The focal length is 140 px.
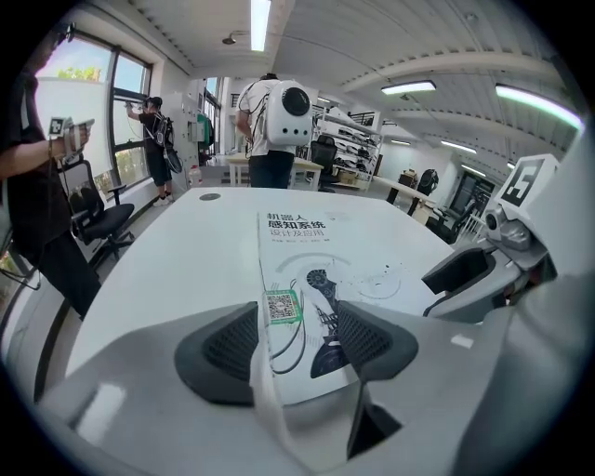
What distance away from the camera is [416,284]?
0.522ft

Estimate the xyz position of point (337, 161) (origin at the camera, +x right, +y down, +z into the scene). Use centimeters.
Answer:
(113.4, -200.0, 347.5)

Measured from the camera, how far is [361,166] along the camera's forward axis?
11.904ft

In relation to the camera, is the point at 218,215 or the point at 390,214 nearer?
the point at 218,215

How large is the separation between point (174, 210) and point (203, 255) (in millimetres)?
190

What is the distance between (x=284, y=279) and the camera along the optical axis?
15.1 cm

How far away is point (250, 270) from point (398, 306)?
0.18 m

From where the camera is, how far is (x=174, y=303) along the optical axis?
0.11 m

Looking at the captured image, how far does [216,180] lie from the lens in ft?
9.64

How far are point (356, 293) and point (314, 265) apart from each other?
0.06m

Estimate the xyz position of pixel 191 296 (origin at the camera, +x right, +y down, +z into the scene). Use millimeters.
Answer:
(-111, 66, 123)

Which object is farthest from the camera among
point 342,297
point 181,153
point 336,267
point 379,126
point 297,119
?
point 379,126

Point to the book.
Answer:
(306, 250)

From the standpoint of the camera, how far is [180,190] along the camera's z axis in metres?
2.10

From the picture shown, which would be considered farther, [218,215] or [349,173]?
[349,173]

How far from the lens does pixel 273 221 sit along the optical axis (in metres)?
0.24

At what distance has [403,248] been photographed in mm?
246

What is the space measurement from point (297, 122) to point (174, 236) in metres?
0.86
